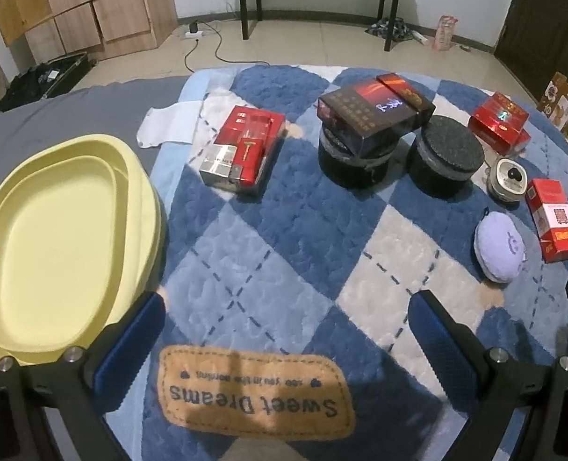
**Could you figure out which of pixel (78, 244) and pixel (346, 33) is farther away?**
pixel (346, 33)

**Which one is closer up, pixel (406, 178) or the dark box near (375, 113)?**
the dark box near (375, 113)

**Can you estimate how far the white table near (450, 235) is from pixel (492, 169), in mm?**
not in this picture

